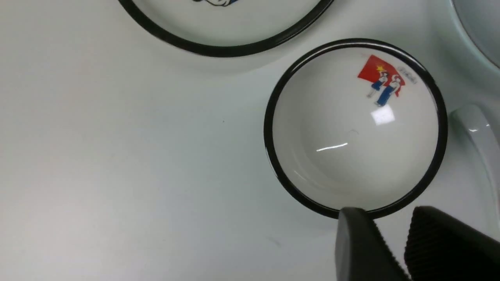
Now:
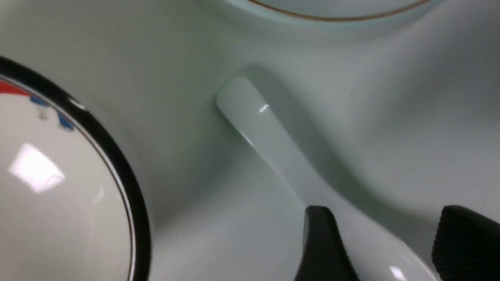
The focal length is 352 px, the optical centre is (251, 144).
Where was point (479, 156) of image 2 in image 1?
out of view
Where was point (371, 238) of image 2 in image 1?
out of view
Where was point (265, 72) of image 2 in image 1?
[491, 105]
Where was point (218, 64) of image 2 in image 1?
[466, 95]
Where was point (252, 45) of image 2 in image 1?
[487, 89]
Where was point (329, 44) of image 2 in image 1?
out of view
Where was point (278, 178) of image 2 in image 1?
[484, 170]
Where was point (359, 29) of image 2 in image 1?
out of view
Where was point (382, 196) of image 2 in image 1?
out of view
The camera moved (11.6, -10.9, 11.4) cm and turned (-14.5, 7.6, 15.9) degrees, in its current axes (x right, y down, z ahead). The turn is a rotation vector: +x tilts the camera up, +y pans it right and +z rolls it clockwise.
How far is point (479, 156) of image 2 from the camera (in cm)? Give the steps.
Same point in image 1: out of view, so can't triangulate
Estimated depth ≈ 17.4 cm
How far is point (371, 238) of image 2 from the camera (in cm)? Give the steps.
Same point in image 1: out of view, so can't triangulate
Estimated depth ≈ 17.6 cm
